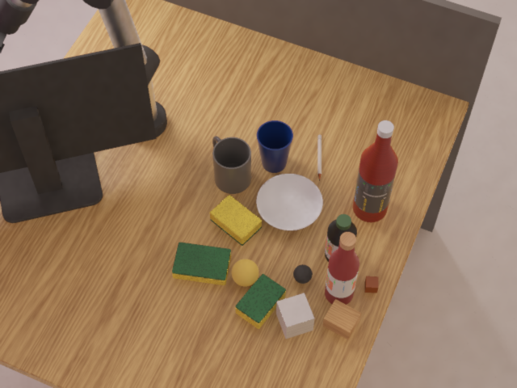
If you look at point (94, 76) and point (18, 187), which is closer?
point (94, 76)

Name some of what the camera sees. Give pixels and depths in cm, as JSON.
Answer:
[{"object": "ball", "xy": [245, 272], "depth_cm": 190.9}, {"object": "bowl", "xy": [289, 201], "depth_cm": 205.6}]

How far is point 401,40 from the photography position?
2.130 meters

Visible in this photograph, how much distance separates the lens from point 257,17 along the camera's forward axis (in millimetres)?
2274

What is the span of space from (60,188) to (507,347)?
127.9cm

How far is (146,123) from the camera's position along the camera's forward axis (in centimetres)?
199.2

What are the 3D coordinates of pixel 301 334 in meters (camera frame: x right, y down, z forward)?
(0.087, 0.283, 1.896)

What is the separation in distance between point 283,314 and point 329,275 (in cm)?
12.0

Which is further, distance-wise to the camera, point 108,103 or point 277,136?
point 277,136

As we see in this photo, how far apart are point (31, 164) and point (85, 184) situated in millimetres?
150

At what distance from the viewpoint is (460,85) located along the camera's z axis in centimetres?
216.8

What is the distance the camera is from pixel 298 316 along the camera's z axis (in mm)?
1853

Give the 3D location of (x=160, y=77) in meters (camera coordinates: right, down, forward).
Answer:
(-0.235, -0.279, 2.243)

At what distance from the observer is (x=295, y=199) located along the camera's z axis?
2.059 m

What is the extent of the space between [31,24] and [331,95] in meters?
1.357

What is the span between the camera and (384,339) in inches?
100.39

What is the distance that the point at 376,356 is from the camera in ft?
8.281

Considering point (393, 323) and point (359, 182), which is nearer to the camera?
point (359, 182)
